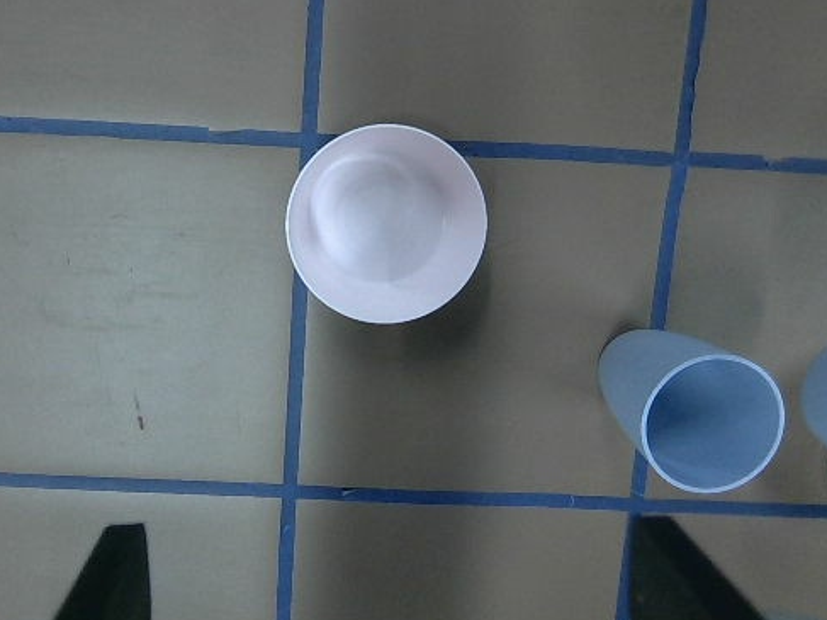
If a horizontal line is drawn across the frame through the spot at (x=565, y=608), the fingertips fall above it.
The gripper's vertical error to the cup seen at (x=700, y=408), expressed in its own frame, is 69 millimeters down.
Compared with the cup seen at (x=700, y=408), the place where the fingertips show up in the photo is lower.
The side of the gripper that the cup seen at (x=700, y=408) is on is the right.
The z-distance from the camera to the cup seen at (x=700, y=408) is 475 millimeters.
